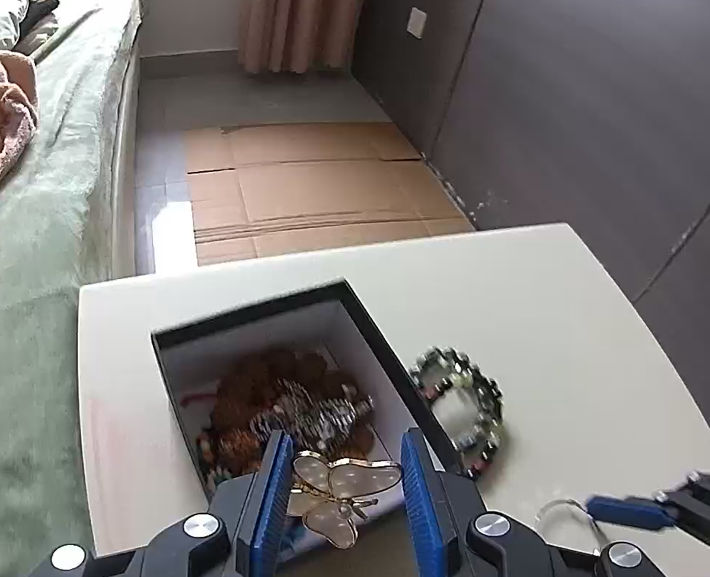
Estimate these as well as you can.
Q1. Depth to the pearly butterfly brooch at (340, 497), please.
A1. The pearly butterfly brooch at (340, 497) appears at a camera distance of 120 mm.

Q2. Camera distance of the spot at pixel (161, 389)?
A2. Measured from the camera, the spot at pixel (161, 389) is 234 mm away.

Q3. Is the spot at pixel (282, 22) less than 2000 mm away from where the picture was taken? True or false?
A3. true

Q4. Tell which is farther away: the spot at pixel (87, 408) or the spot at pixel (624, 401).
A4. Of the spot at pixel (87, 408) and the spot at pixel (624, 401), the one farther from the camera is the spot at pixel (624, 401).

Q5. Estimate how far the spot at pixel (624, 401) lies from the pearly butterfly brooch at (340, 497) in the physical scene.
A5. The vector from the pearly butterfly brooch at (340, 497) to the spot at pixel (624, 401) has a length of 274 mm.

